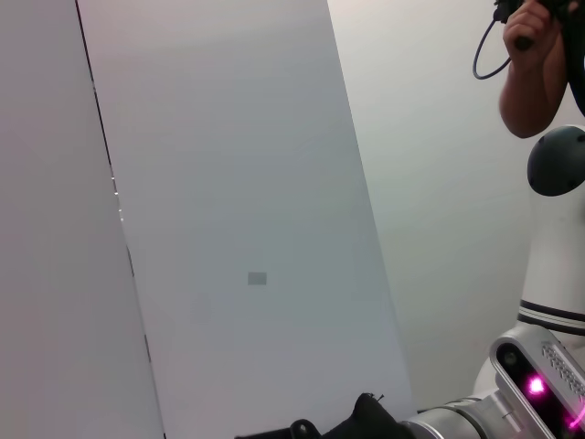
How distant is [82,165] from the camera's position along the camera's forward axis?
2.575 feet

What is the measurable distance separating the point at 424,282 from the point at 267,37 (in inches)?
36.64

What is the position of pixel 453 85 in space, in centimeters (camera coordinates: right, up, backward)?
(45.8, 37.4, -153.5)

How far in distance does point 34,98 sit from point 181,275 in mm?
320

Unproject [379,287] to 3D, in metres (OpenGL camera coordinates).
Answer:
(0.143, -0.100, -0.853)

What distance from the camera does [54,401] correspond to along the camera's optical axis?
2.040ft

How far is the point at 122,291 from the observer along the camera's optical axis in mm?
816

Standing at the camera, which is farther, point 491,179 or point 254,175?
point 491,179

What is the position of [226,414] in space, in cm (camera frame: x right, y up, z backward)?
(-9.1, -29.1, -84.6)

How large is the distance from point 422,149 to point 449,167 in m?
0.088

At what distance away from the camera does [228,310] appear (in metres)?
0.852

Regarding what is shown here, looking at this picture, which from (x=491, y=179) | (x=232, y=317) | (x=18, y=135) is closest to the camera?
(x=18, y=135)

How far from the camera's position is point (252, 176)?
2.816ft

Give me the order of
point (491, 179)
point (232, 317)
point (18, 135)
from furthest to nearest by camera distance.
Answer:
point (491, 179) → point (232, 317) → point (18, 135)

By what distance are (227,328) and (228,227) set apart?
0.509 feet

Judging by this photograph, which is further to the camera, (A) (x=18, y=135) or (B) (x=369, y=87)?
(B) (x=369, y=87)

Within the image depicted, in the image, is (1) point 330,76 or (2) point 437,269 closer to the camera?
(1) point 330,76

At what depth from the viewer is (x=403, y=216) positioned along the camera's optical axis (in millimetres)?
1566

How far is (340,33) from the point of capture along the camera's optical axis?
1573 mm

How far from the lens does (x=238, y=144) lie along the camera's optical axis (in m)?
0.860

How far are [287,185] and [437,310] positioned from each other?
2.849 ft

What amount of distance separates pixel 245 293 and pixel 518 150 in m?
1.002

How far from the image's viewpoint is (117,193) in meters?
0.856
